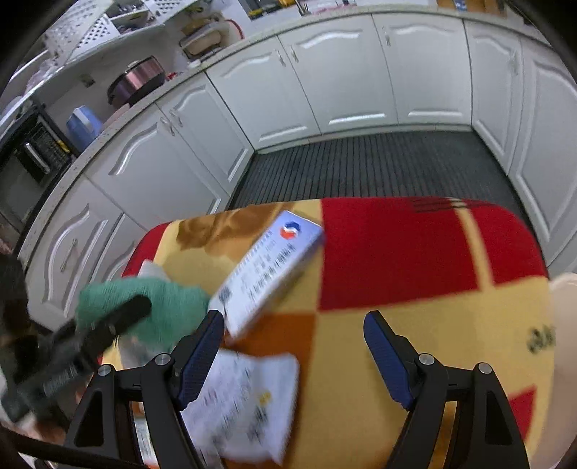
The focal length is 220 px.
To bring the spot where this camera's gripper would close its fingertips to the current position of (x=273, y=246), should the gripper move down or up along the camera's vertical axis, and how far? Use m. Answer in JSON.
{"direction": "up", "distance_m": 0.044}

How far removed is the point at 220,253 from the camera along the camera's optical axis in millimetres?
236

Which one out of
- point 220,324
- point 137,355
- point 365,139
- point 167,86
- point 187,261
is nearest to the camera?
point 220,324

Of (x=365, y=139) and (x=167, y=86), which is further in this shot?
(x=365, y=139)

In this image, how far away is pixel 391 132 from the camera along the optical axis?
102.4 centimetres

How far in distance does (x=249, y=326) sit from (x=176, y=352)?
95mm

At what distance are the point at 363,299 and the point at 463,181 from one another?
0.961m

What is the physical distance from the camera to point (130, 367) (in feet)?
0.454

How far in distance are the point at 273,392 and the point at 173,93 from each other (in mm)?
1138

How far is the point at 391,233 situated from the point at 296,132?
4.075ft

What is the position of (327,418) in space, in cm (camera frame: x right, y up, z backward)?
(2.4, -10.7, -11.8)

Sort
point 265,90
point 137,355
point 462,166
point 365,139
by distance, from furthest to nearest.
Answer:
1. point 365,139
2. point 265,90
3. point 462,166
4. point 137,355

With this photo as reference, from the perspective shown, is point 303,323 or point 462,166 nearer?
point 303,323

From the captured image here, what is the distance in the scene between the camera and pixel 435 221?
6.19 inches

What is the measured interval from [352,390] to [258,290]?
0.100 m

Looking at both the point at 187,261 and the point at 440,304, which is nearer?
the point at 440,304

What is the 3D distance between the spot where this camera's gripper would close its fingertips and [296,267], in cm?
5.4

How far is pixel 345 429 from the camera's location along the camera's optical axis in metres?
0.109

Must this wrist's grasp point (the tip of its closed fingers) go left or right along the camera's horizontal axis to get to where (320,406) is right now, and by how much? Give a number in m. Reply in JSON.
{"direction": "right", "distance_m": 0.019}

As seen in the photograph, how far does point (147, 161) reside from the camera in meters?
0.655

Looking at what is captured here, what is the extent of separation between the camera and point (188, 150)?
2.766 ft

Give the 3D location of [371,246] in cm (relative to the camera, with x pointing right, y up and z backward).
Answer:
(6.5, 0.8, -17.1)

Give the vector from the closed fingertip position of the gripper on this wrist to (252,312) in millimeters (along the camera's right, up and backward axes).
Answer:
(-29, -5, -31)

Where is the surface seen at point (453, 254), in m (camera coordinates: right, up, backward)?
(0.125, 0.002, -0.138)

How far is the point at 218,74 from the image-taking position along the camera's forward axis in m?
0.870

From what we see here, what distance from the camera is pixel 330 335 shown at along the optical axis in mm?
148

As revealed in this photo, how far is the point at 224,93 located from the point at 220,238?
120.8 cm
